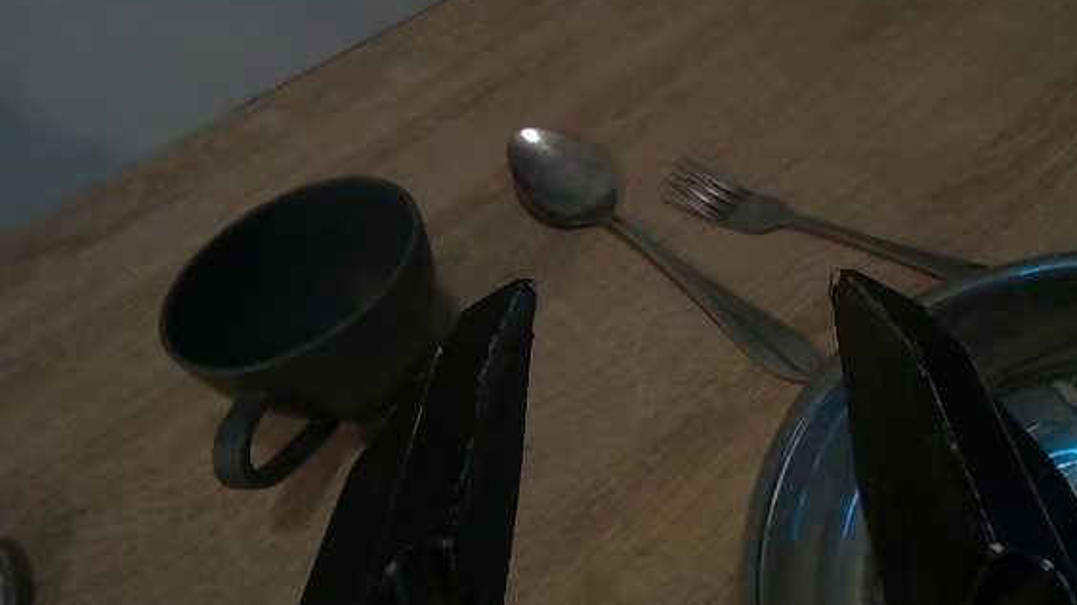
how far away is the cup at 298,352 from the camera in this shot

Around 232 mm

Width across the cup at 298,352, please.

Around 80 mm

